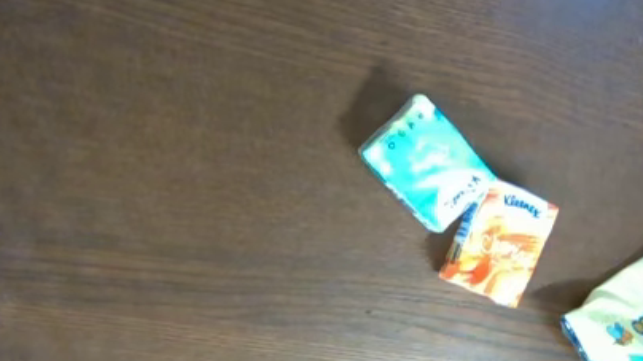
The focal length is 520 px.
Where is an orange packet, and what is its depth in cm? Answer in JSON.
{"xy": [505, 229], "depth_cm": 34.3}
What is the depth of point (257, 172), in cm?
33.1
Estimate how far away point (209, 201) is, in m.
0.326
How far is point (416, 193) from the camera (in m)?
0.325
